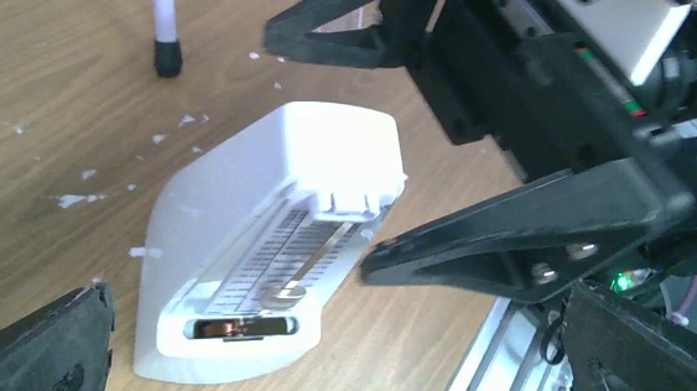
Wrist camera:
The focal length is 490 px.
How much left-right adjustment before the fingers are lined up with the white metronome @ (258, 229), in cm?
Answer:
Left by 2.5 cm
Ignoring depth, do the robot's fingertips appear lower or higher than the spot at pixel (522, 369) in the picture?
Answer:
Higher
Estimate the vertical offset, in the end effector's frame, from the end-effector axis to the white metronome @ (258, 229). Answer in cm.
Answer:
Down by 2.1 cm
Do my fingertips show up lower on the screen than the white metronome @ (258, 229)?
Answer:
Yes
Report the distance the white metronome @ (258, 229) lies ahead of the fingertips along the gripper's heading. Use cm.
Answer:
5.7 cm
